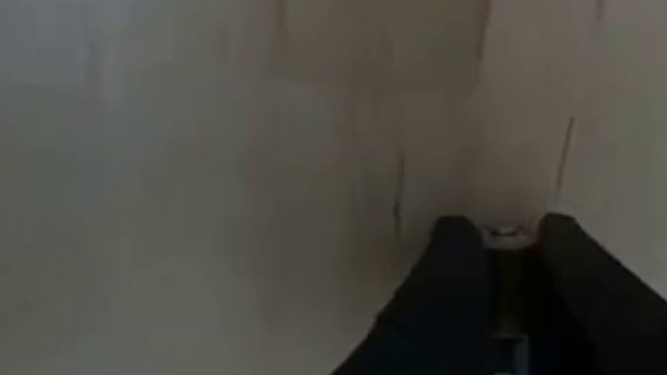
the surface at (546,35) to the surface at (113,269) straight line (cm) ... 7
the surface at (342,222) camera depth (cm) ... 11
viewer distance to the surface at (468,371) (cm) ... 7
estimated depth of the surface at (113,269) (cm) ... 11
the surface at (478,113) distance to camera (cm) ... 11
